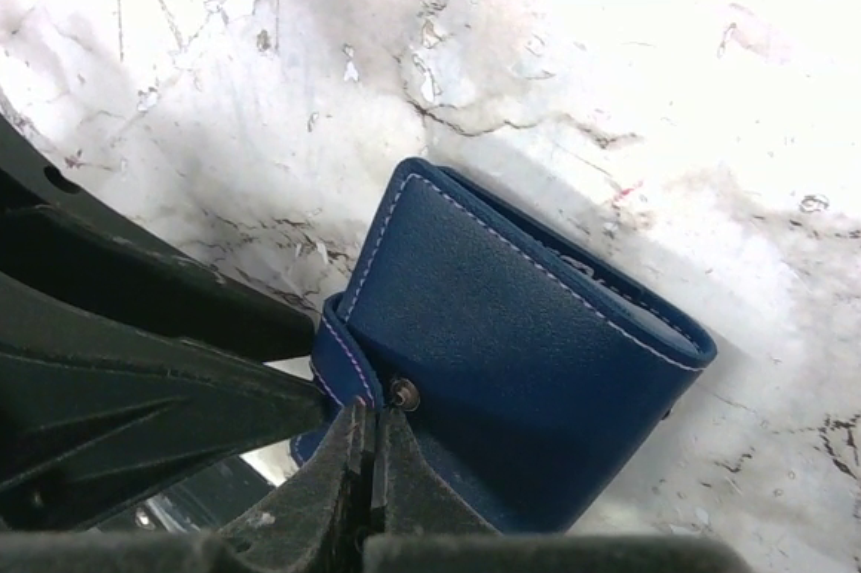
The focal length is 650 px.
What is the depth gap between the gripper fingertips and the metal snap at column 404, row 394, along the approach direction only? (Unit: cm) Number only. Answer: 0.7
